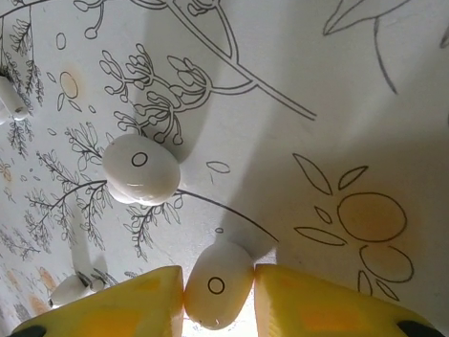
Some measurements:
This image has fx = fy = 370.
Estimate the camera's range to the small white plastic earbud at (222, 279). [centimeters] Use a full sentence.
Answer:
From the viewpoint of this photo, the small white plastic earbud at (222, 279) is 8.6 centimeters away.
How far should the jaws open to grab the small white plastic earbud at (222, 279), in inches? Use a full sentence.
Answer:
A gripper closing on the small white plastic earbud at (222, 279) needs an opening of about 0.6 inches.
